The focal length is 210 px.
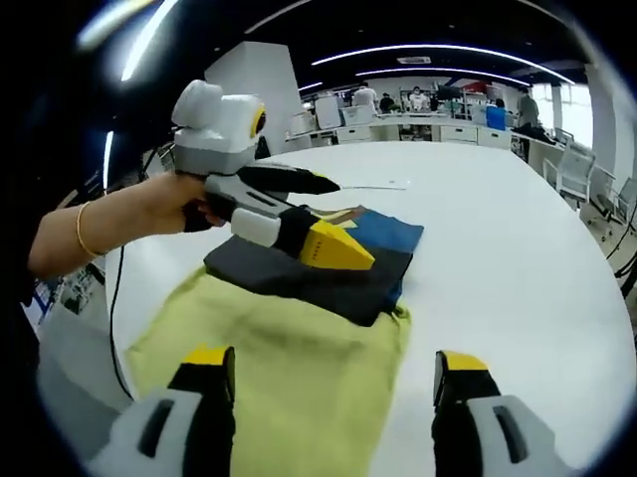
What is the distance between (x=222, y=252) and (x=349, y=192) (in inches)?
11.46

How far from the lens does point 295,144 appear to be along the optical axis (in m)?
2.766

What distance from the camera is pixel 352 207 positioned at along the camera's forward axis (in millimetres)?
376

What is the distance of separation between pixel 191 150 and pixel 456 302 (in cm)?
26.6

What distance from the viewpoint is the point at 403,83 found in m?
4.347

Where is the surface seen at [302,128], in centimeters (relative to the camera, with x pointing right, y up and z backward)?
(-34.0, 153.7, -224.4)

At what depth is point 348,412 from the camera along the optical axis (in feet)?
0.406

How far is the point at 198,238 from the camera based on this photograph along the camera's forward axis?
0.442 meters

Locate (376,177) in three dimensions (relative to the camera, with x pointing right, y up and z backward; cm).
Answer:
(11.8, 19.0, -49.2)

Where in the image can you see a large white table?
[518, 229]

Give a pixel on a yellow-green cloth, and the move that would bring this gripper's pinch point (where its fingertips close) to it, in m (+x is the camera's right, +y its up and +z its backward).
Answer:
[288, 368], offset (-0.048, -0.047, -0.036)

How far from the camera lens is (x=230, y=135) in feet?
0.383

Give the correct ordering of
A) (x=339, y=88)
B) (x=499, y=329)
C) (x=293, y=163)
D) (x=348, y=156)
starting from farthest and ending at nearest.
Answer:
(x=339, y=88) → (x=293, y=163) → (x=348, y=156) → (x=499, y=329)

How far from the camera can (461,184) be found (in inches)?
15.30

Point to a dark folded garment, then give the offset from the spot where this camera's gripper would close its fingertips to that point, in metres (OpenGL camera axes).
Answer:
(318, 278), offset (-0.024, 0.025, -0.116)

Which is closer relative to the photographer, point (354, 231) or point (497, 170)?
point (354, 231)

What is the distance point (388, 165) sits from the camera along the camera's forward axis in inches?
22.26

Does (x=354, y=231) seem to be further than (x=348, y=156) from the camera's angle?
No

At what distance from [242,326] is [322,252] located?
14.6 centimetres

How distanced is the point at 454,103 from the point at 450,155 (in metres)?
5.452
